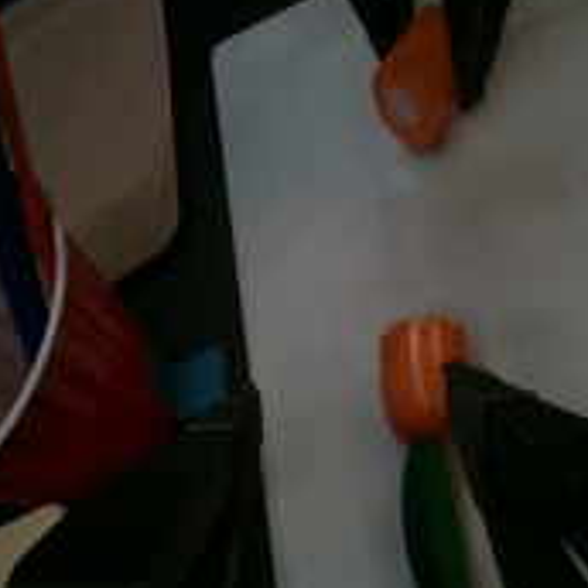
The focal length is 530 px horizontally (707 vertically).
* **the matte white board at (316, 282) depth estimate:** 10.7 inches
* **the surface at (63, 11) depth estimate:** 16.1 inches
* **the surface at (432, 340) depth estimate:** 8.4 inches
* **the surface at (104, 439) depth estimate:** 8.6 inches
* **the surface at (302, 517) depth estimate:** 9.3 inches
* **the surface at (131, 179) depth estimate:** 13.1 inches
